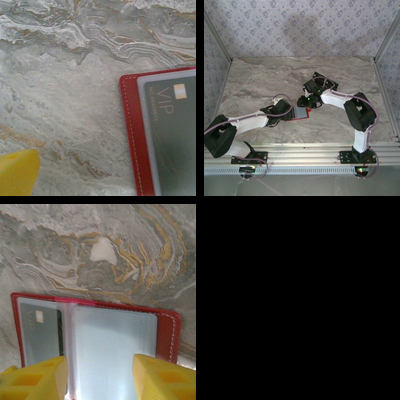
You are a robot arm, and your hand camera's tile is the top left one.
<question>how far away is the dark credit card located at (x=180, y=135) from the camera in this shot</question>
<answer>~0.120 m</answer>
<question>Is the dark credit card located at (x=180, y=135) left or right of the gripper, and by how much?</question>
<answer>0.046 m right</answer>
